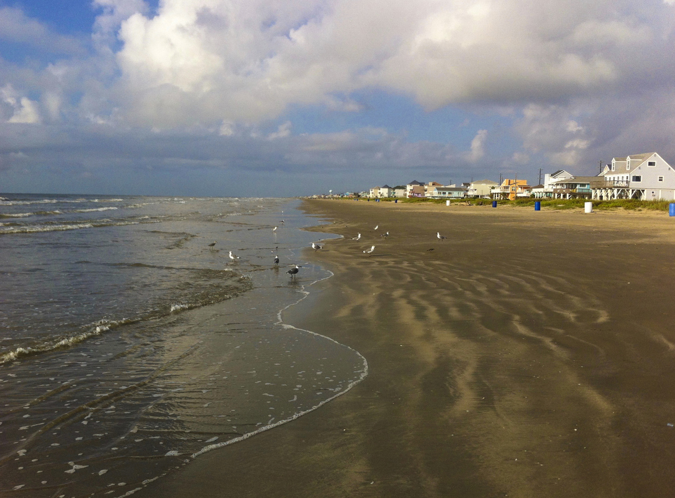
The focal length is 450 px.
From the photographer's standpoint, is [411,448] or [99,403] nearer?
[411,448]

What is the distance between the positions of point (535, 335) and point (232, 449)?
5.22m

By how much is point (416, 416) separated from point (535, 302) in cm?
596

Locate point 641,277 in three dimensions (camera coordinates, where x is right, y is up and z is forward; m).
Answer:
(7.65, -0.72, 11.42)

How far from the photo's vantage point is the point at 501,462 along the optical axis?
12.3 ft

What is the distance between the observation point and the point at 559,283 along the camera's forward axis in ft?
36.7

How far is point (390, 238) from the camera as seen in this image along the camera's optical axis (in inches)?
966

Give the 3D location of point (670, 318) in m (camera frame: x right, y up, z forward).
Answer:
(5.68, -1.19, 7.74)

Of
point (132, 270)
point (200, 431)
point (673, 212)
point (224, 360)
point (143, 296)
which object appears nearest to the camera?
point (200, 431)

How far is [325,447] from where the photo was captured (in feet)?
13.4

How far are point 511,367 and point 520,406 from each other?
3.84 feet

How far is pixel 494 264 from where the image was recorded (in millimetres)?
14336

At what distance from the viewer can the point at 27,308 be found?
9328mm

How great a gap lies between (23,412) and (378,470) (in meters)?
3.92

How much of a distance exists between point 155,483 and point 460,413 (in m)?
2.88

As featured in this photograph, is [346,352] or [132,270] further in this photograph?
[132,270]

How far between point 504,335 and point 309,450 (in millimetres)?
4429

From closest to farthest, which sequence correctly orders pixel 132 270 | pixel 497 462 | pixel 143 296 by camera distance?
1. pixel 497 462
2. pixel 143 296
3. pixel 132 270

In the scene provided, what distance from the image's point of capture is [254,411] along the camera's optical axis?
4859mm

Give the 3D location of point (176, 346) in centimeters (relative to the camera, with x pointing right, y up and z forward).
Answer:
(-253, -153, 711)

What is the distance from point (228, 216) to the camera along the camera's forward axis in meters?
48.9

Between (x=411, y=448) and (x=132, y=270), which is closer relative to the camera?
(x=411, y=448)

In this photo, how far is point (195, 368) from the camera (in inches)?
241
